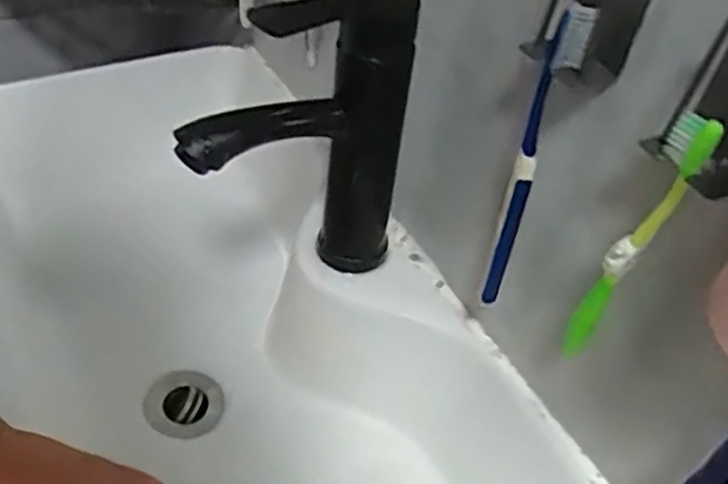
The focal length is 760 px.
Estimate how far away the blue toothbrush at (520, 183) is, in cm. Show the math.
Opposite edges: (588, 5), (480, 305)
Physical span across the view ≈ 16.1 cm
Span in the image = √((588 - 480)² + (305 - 5)²) = 319 px
Depth = focal length · physical span / span in the image = 760 · 16.1 / 319 = 38.4 cm
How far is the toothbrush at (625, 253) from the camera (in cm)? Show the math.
Opposite edges: (708, 119), (561, 351)
Physical span across the view ≈ 12.0 cm
Span in the image = √((708 - 561)² + (351 - 119)²) = 275 px
Depth = focal length · physical span / span in the image = 760 · 12.0 / 275 = 33.2 cm
